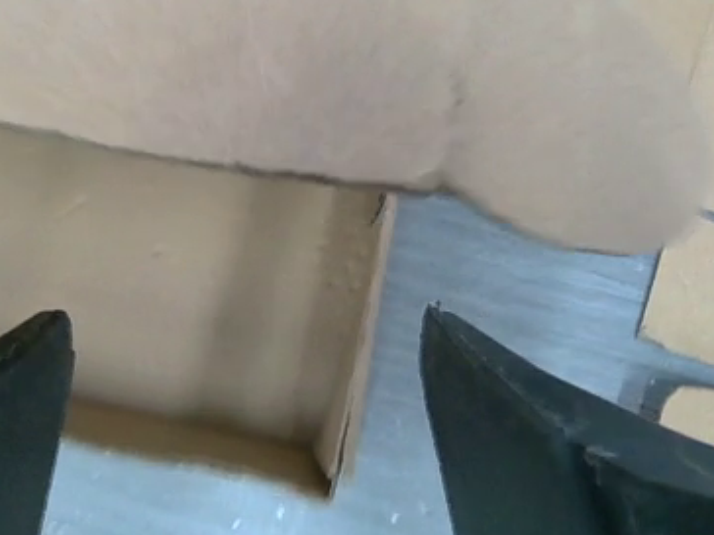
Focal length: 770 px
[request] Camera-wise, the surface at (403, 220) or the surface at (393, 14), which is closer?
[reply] I'd say the surface at (393, 14).
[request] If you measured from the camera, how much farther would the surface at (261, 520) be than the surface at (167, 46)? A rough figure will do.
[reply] By about 152 mm.
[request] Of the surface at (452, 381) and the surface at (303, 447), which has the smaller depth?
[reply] The surface at (452, 381) sits closer.
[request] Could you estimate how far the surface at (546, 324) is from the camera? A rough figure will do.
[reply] Depth: 320 mm.
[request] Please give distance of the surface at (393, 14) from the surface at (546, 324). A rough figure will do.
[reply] Somewhere around 188 mm.
